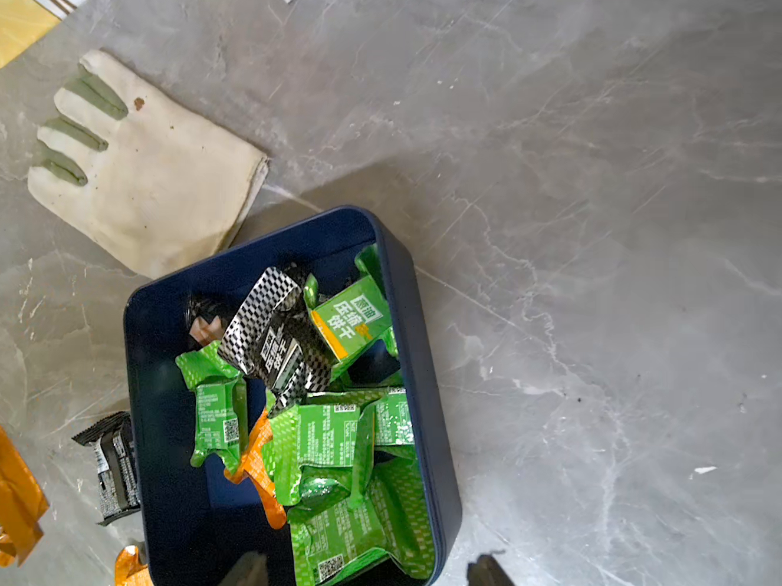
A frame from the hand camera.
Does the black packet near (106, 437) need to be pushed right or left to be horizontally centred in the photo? right
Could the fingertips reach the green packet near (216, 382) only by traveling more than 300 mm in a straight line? no
